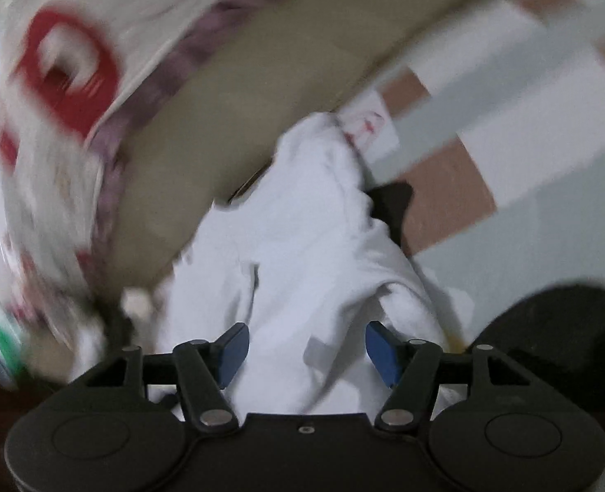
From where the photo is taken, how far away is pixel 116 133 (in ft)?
1.02

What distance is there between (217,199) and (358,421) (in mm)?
497

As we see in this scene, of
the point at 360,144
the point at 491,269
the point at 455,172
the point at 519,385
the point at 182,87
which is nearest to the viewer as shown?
the point at 519,385

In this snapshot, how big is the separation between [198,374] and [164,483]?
38 millimetres

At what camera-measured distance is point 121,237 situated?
0.59 m

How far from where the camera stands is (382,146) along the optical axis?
24.7 centimetres

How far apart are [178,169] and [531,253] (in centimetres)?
47.1

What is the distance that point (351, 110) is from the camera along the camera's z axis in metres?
0.31

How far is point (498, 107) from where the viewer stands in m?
0.17

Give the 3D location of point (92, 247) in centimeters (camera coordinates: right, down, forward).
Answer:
(-49.6, -0.1, 60.8)

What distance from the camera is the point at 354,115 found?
30.0 centimetres

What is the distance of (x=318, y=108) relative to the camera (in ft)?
1.22

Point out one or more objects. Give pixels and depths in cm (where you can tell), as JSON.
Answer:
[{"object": "small grey label", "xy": [318, 353]}, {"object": "white garment", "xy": [310, 229], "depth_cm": 27.3}, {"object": "beige panel", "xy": [236, 110], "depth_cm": 37.2}, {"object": "checked sheet", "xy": [516, 147], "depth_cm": 15.0}, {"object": "printed cloth", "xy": [63, 97], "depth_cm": 29.3}]

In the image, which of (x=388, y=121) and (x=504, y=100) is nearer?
(x=504, y=100)

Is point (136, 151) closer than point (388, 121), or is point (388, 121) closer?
point (388, 121)

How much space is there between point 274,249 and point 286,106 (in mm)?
194

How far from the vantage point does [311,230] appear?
0.27 m

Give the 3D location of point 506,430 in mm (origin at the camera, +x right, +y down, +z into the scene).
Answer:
(41, 36, 43)
